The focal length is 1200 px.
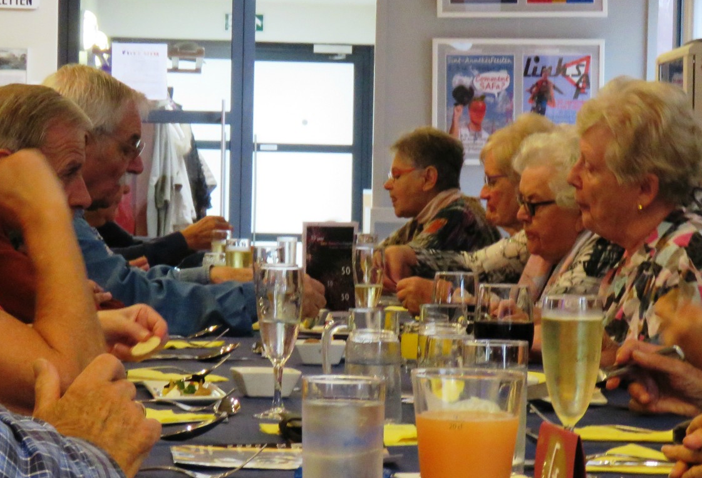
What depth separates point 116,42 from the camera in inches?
354

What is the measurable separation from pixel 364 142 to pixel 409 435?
8.98 metres

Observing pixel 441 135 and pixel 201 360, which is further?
pixel 441 135

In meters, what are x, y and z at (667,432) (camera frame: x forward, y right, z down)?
(1.64, 0.44, 0.27)

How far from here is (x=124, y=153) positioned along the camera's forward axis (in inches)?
154

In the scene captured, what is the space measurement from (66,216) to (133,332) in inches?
20.8

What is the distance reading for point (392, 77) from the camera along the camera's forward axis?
16.3 feet

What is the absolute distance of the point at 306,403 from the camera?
1.06 m

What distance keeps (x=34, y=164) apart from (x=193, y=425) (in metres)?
0.73

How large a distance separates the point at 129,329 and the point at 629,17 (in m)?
3.08

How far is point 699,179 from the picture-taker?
3.00m

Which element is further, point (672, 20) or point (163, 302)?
point (672, 20)

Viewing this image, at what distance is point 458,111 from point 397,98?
26 cm

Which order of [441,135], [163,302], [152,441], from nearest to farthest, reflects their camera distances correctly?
[152,441] → [163,302] → [441,135]

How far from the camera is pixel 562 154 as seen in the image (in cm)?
372

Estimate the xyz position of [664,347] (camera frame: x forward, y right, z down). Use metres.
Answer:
(1.97, 0.52, 0.18)

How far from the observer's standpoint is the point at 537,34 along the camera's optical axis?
4.92 m

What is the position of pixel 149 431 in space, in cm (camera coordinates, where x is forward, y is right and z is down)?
(126, -21, 20)

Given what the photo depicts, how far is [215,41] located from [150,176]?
1.11 m

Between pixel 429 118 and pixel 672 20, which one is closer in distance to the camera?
pixel 429 118

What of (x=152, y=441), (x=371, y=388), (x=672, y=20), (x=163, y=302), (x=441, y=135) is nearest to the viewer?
(x=371, y=388)

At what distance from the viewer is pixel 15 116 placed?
249 cm

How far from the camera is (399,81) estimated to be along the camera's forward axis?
4980 mm
